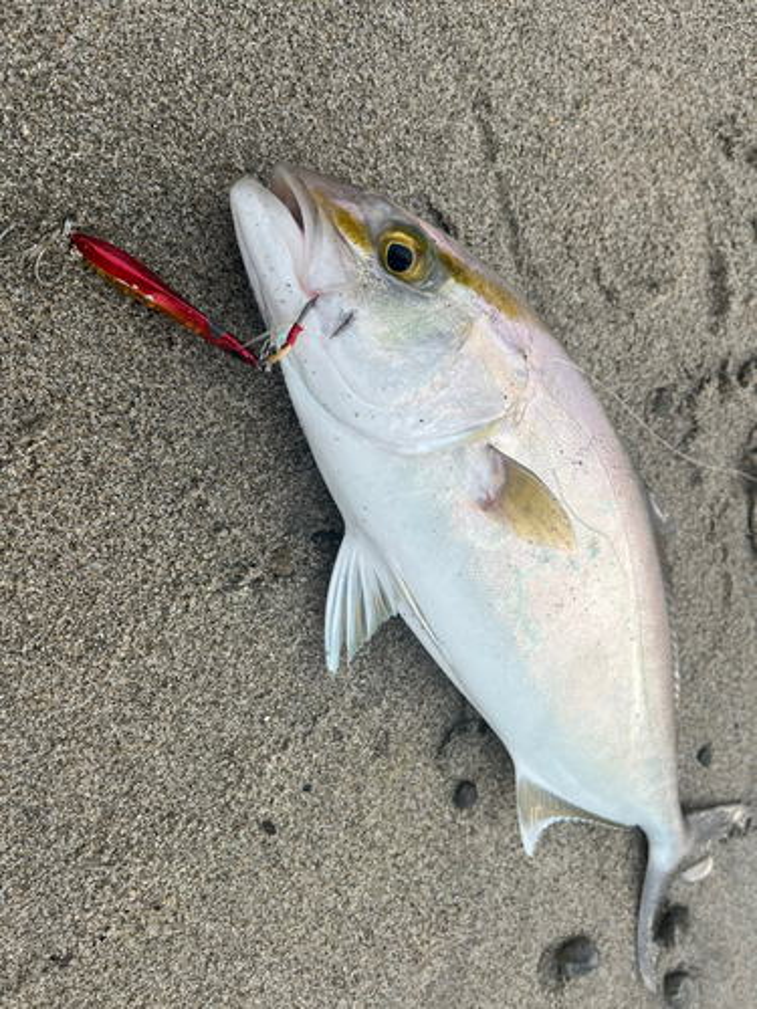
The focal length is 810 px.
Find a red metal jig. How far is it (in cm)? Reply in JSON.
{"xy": [158, 293], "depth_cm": 29.1}
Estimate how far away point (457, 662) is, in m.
0.33
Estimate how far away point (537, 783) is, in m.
0.36
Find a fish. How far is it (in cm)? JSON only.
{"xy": [485, 511], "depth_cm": 30.4}
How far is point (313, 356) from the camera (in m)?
0.29
